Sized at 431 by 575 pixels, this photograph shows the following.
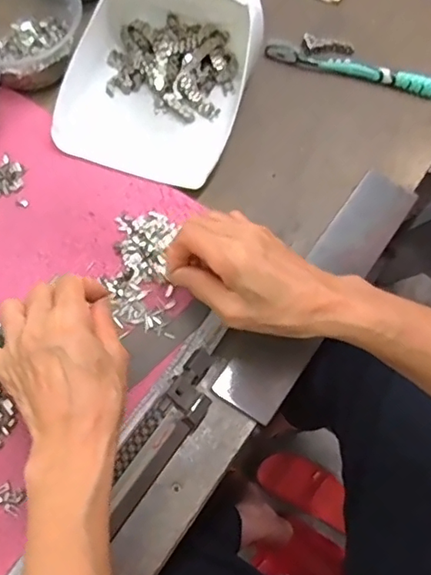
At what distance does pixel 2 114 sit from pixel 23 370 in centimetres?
27.7

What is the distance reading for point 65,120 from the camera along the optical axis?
1.588ft

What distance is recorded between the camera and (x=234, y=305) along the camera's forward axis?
37.4 cm

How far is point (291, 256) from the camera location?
1.233 feet

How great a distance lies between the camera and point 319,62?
1.794ft

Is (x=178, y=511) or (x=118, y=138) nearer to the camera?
(x=178, y=511)

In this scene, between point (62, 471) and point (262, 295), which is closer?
point (62, 471)

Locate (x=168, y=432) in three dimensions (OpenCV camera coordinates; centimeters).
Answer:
(-3.4, 10.3, 38.3)

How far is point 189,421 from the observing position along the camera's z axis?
1.271 feet

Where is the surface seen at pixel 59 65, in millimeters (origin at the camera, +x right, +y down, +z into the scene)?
(-144, -204, 504)

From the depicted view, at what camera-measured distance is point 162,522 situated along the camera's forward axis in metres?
0.376

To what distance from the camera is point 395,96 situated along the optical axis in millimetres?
544

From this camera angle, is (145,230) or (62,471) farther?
(145,230)

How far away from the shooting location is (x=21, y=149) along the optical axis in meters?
0.476

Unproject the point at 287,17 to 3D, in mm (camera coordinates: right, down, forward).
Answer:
(77, -292, 611)

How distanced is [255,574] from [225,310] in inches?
14.02

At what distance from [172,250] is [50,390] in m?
0.135

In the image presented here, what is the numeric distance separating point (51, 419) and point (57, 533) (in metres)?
0.063

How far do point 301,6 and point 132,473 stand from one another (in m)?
0.511

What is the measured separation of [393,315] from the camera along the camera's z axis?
1.206 feet

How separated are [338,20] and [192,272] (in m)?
0.366

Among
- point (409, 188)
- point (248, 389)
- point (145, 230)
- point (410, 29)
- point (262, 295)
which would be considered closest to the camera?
point (262, 295)

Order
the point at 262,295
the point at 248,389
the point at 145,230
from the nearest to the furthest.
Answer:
the point at 262,295, the point at 248,389, the point at 145,230
